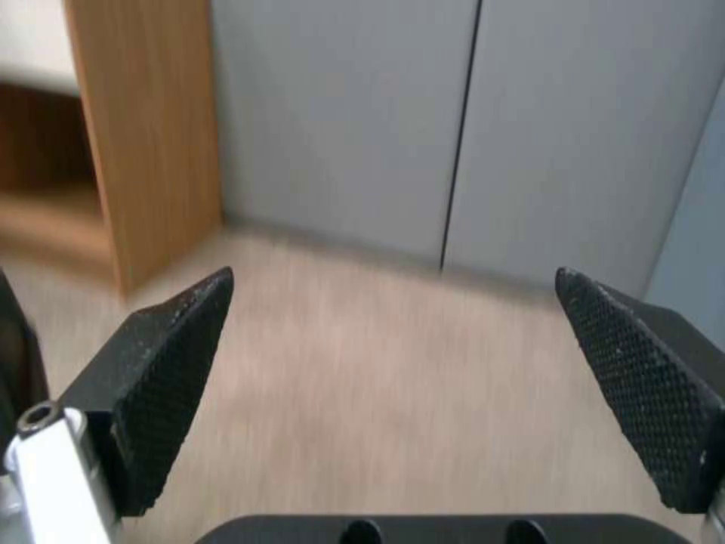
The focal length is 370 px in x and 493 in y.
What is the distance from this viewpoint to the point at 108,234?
592 mm

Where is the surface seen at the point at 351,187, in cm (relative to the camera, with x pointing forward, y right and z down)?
(81.1, -2.6, -13.9)

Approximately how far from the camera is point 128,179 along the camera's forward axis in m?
0.60

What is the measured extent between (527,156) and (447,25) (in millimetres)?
237

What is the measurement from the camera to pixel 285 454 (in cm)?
43.1

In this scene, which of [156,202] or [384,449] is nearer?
[384,449]

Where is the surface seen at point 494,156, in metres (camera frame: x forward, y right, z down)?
(0.713, 0.256, -0.168)

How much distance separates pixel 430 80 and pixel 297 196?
0.35 metres

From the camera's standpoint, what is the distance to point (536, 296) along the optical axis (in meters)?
0.76

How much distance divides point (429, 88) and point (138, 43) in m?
0.50

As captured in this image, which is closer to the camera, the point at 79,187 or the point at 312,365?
the point at 312,365

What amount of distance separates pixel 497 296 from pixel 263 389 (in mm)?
484

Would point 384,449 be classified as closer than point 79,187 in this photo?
Yes

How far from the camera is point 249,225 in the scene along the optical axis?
0.90m

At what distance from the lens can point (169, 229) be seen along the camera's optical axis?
27.95 inches

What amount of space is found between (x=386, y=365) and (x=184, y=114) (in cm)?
52.9

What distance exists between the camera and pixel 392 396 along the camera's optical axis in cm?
51.6

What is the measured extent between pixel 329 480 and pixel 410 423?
125 mm

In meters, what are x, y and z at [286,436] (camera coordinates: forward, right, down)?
(0.452, -0.094, 0.153)

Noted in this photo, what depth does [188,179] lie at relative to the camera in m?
0.74

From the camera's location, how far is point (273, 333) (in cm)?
60.4
